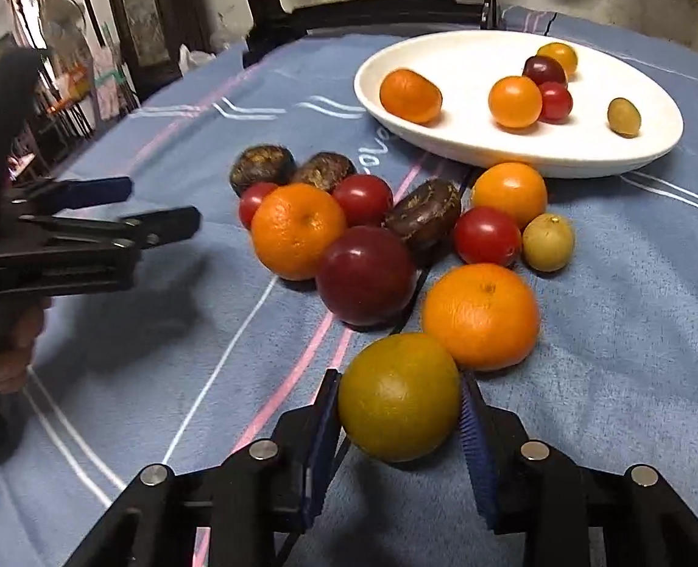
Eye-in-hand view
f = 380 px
Along the camera's viewing axis, the surface at 390,399 is 3.9 inches out.
Between the surface at 485,306 and the surface at 105,329, the greater distance from the camera belongs to the surface at 105,329.
For the surface at 516,26 versus the surface at 449,505, the deeper object is the surface at 516,26.
In this photo, of the surface at 232,332 and the surface at 427,172, the one closer to the camera is the surface at 232,332.
